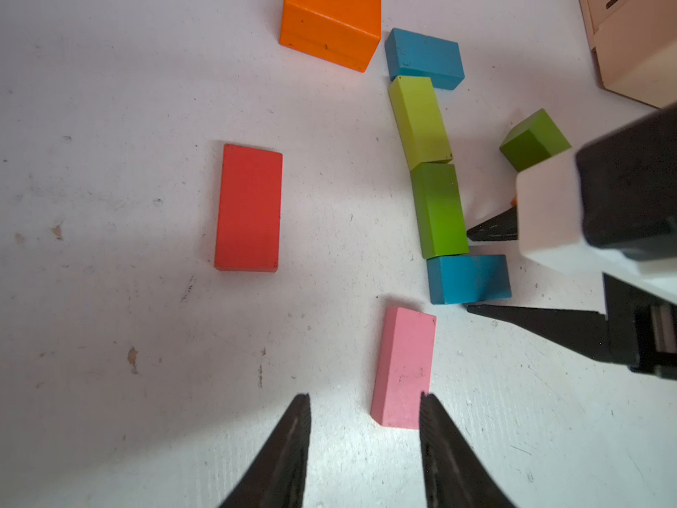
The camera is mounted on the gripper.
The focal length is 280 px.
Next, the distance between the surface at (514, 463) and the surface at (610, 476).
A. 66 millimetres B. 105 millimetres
B.
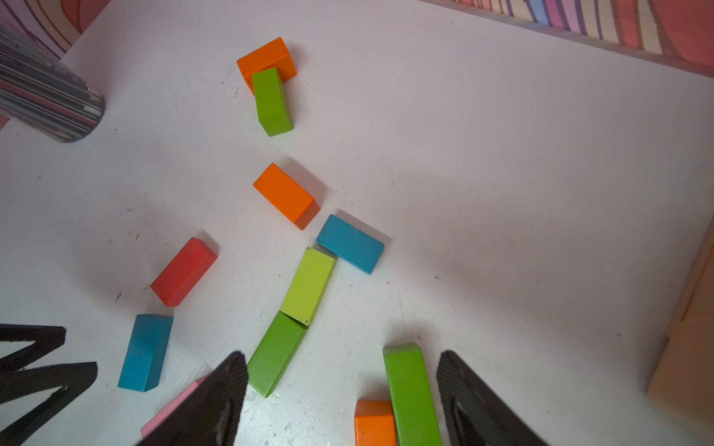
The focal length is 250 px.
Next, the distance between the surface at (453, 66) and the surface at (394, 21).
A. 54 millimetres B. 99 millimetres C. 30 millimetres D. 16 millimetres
B.
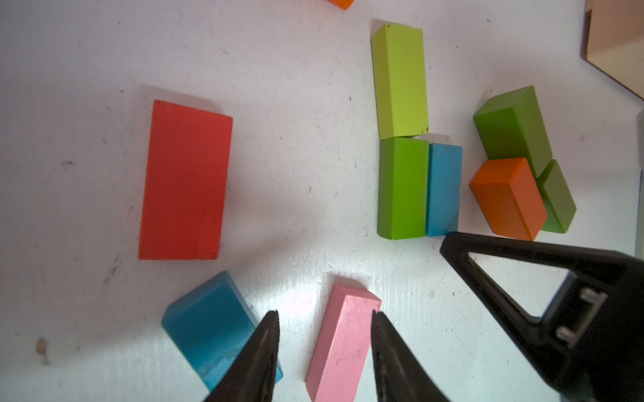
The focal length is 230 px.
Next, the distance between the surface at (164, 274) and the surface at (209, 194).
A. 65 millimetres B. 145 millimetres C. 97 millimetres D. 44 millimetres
D.
